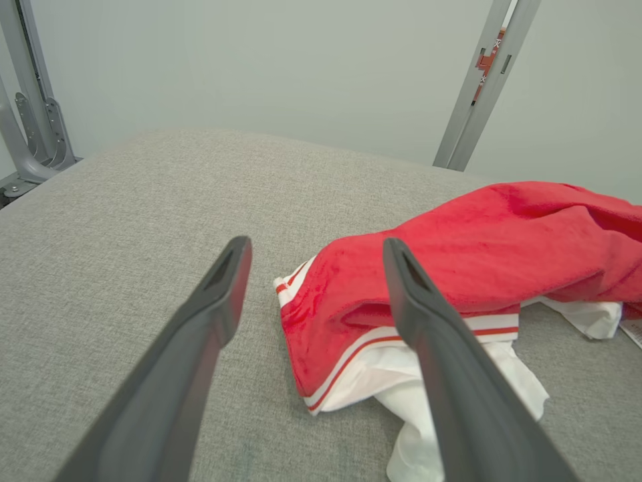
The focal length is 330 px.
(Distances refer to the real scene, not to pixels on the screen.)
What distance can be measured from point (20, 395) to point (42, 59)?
0.914 metres

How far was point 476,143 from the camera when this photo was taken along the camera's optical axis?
0.724 metres

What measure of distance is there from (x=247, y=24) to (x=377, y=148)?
14.86 inches

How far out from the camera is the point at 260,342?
20.0 cm

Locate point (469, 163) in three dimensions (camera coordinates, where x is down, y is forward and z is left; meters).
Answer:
(-0.178, 0.753, -0.339)

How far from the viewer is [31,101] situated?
2.478 ft

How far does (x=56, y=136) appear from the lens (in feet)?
2.704

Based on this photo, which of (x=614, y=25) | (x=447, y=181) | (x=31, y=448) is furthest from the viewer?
(x=614, y=25)

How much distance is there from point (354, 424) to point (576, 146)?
0.799 metres

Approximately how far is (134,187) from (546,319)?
1.210ft

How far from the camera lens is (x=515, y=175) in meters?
0.752

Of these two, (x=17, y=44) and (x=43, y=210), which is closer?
(x=43, y=210)

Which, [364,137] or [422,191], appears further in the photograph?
[364,137]

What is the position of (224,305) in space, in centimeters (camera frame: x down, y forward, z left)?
(1.6, 8.1, 2.4)

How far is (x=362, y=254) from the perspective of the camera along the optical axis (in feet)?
0.710

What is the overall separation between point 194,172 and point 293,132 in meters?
0.460

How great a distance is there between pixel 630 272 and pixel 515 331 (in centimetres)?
9.3

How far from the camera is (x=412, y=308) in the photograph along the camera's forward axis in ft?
0.265

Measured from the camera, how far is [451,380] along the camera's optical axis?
6.5 centimetres

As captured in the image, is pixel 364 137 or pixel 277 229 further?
pixel 364 137

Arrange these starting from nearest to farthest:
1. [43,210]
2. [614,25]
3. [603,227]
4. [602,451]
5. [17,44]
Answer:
[602,451] < [603,227] < [43,210] < [614,25] < [17,44]

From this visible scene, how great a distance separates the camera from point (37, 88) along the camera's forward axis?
2.444 ft

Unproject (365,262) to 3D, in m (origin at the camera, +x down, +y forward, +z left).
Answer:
(0.013, 0.211, -0.028)
